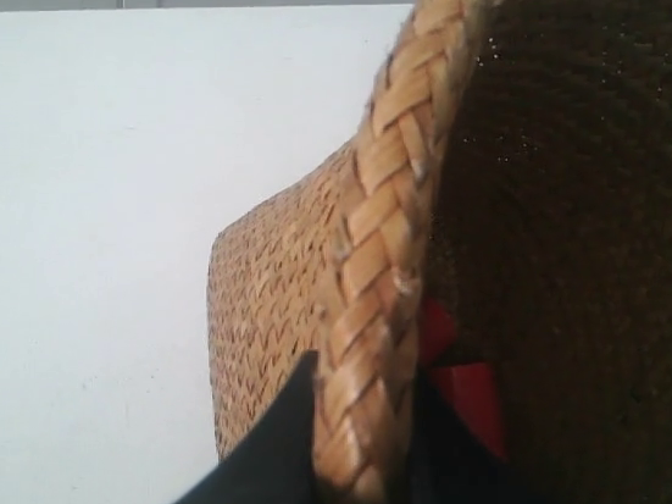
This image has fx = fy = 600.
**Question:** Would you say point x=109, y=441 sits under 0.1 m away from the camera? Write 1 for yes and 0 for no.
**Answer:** 0

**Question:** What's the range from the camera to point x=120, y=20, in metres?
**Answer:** 0.571 m.

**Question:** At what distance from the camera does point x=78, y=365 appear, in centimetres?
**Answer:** 37.9 cm.

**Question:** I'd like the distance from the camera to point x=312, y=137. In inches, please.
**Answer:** 21.4 in.

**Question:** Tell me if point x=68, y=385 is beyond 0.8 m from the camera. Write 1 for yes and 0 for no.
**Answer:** 0

